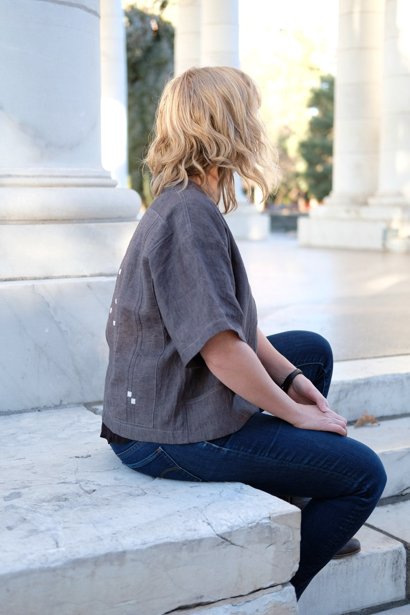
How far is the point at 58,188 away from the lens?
4.11 m

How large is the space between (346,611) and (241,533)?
3.78 ft

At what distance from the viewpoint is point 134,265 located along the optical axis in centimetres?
254

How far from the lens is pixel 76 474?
9.23ft

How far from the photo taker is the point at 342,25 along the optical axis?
15922 millimetres

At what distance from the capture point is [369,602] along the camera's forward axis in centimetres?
326

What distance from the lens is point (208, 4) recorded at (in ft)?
54.9

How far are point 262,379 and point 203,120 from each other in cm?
95

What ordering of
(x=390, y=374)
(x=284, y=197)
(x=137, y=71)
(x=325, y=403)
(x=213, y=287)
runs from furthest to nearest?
(x=284, y=197), (x=137, y=71), (x=390, y=374), (x=325, y=403), (x=213, y=287)

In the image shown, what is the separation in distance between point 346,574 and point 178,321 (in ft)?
5.19

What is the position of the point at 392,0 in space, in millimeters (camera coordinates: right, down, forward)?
(3878, -6353, 14281)

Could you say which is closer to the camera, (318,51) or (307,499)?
(307,499)

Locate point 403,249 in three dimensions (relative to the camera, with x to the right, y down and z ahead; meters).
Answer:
(4.10, -1.20, 14.26)

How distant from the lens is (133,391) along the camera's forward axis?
101 inches

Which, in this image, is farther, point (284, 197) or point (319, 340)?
point (284, 197)

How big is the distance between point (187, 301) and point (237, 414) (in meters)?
0.48

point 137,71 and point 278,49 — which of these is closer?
point 137,71

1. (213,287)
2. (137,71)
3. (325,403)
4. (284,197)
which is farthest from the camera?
(284,197)

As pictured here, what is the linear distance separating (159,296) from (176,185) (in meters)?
0.43

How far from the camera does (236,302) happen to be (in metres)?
2.39

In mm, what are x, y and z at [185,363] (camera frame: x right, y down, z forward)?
(-67, 190, 2363)

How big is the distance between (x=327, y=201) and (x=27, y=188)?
1330 cm

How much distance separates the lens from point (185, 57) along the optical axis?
20359 mm
